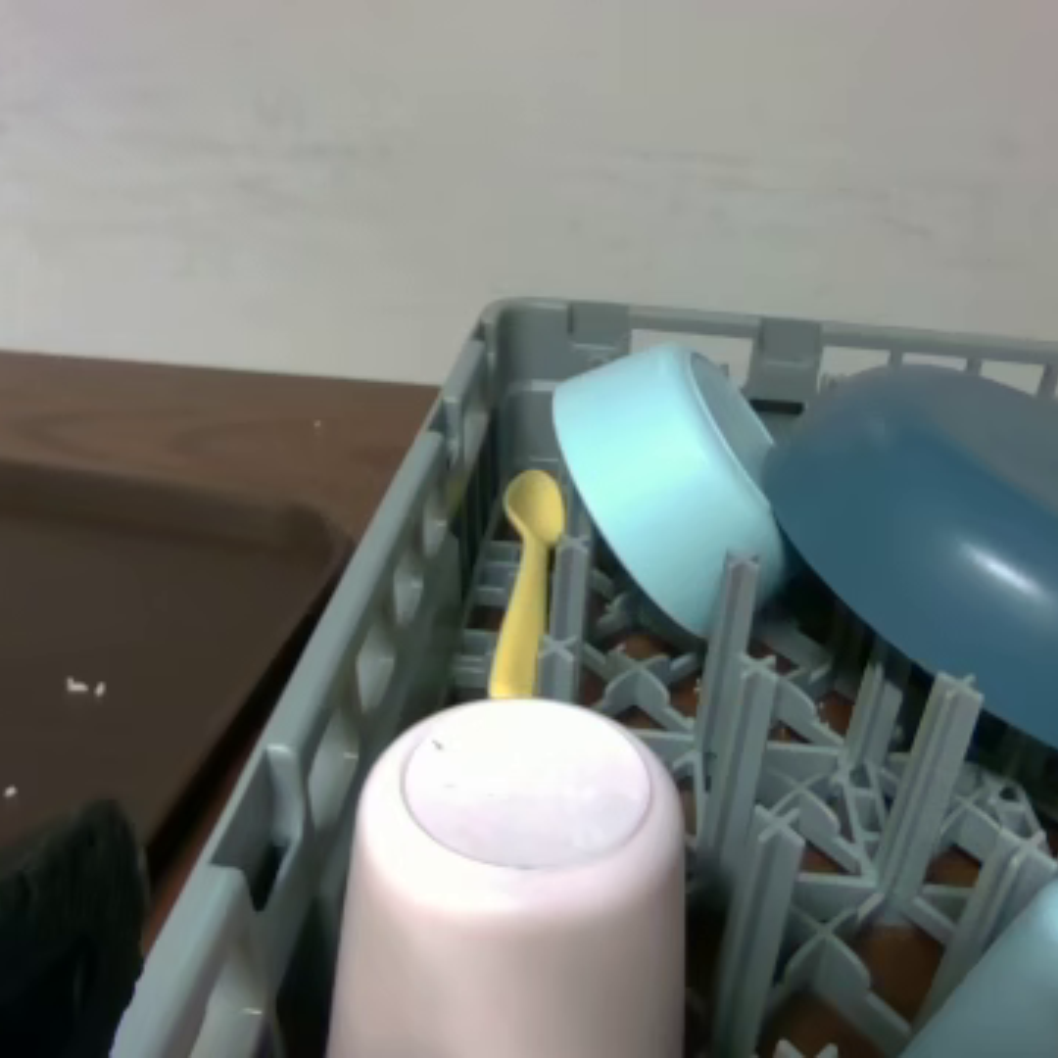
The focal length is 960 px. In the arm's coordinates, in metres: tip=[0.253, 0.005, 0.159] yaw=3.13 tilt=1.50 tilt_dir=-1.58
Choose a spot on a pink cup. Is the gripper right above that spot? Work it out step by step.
Pink cup: at (515, 909)
Where the gripper would land: below the image
Offset right in the image ≈ -0.009 m
Offset up in the image ≈ 0.032 m
Image right, in the arm's axes = (cos(yaw), sin(yaw)) = (cos(3.13), sin(3.13)) = (-1.000, 0.012)
Image up, in the arm's axes = (-sin(yaw), cos(yaw)) = (-0.012, -1.000)
Move = offset right × image right + offset up × image up = -0.009 × (-1.000, 0.012) + 0.032 × (-0.012, -1.000) = (0.009, -0.032) m
Goal = tip + move = (0.253, 0.005) + (0.009, -0.032) = (0.262, -0.027) m
Length of the move = √(0.009² + (-0.032)²) = 0.033 m
Lined up (within 0.02 m)? 0.033 ≥ 0.02, so no
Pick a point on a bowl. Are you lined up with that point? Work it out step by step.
Bowl: at (1044, 568)
Where the gripper would land: below the image
Offset right in the image ≈ 0.131 m
Offset up in the image ≈ 0.168 m
Image right, in the arm's axes = (cos(yaw), sin(yaw)) = (cos(3.13), sin(3.13)) = (-1.000, 0.012)
Image up, in the arm's axes = (-sin(yaw), cos(yaw)) = (-0.012, -1.000)
Move = offset right × image right + offset up × image up = 0.131 × (-1.000, 0.012) + 0.168 × (-0.012, -1.000) = (-0.133, -0.166) m
Goal = tip + move = (0.253, 0.005) + (-0.133, -0.166) = (0.120, -0.161) m
Length of the move = √((-0.133)² + (-0.166)²) = 0.213 m
Lined up (within 0.02 m)? 0.213 ≥ 0.02, so no
